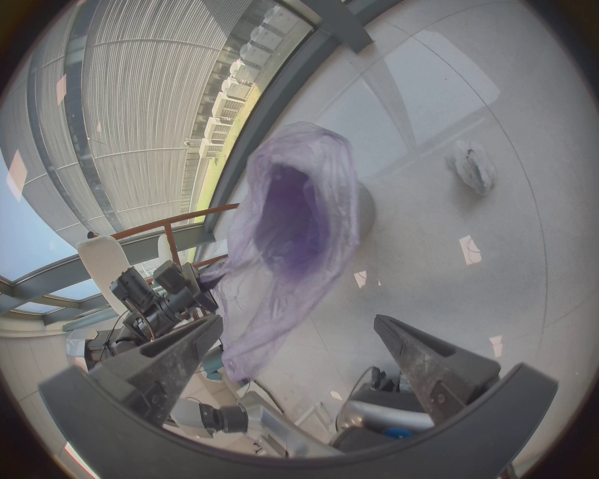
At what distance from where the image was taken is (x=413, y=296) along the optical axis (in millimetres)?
345

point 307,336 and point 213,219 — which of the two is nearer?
point 307,336

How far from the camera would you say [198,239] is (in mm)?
1190

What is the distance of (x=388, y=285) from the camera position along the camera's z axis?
0.390 m

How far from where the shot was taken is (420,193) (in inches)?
11.38

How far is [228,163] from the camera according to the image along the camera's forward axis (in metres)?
0.705

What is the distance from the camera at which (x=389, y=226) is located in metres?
0.357

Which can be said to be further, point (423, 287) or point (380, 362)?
point (380, 362)

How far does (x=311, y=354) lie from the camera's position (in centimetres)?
72.2

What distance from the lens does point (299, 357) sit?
0.812 metres

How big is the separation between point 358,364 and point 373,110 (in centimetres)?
82.9

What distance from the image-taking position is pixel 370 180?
0.362 m

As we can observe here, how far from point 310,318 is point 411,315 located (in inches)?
16.29

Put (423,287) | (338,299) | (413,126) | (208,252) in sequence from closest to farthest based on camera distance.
(413,126)
(423,287)
(338,299)
(208,252)

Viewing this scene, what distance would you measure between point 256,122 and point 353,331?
2.730 feet

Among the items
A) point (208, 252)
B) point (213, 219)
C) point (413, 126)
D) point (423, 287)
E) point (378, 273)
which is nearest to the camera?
point (413, 126)

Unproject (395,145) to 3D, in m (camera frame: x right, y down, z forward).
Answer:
(0.217, -0.211, 0.296)

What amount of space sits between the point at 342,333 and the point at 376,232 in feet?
1.318

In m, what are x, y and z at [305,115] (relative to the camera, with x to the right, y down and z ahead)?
(0.022, -0.385, 0.424)

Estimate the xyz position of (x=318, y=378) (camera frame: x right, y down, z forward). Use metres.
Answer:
(0.113, 0.779, 0.738)

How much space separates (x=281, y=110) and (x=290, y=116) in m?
0.051

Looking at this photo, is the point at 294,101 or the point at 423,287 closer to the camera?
the point at 423,287

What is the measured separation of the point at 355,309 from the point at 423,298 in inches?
8.49
